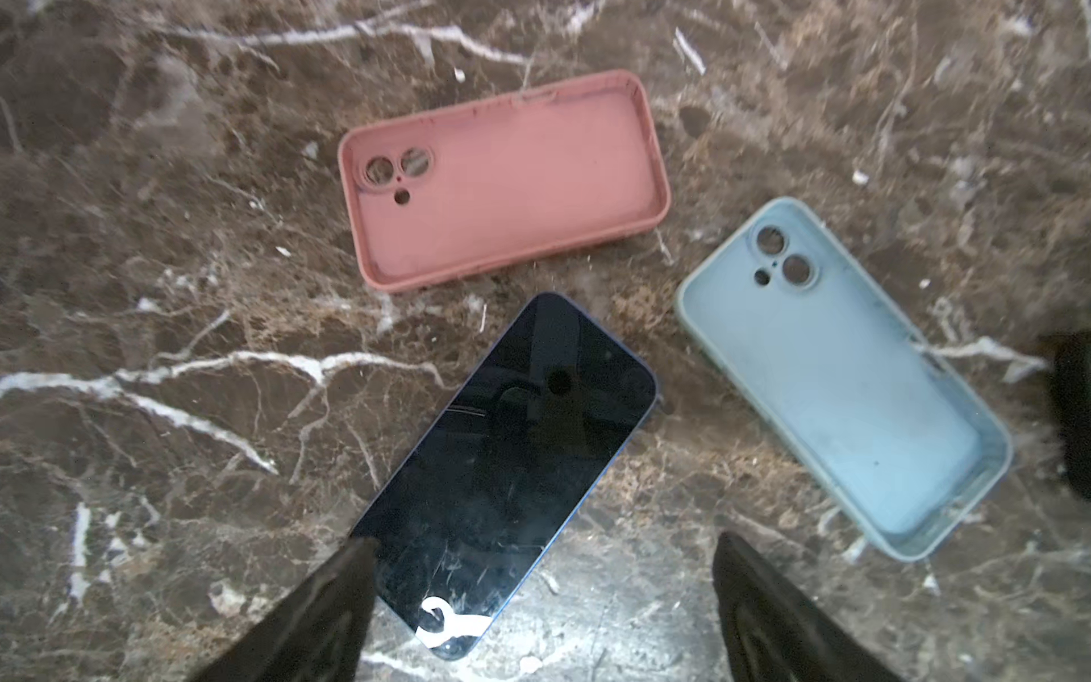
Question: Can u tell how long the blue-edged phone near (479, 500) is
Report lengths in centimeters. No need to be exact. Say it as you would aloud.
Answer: fifteen centimetres

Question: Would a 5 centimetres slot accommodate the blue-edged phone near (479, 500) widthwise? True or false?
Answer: false

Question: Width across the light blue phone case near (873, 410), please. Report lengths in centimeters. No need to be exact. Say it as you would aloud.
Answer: eight centimetres

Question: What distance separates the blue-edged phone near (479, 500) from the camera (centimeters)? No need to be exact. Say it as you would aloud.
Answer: seventeen centimetres

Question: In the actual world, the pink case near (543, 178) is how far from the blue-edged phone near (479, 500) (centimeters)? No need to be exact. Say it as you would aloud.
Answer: fifteen centimetres

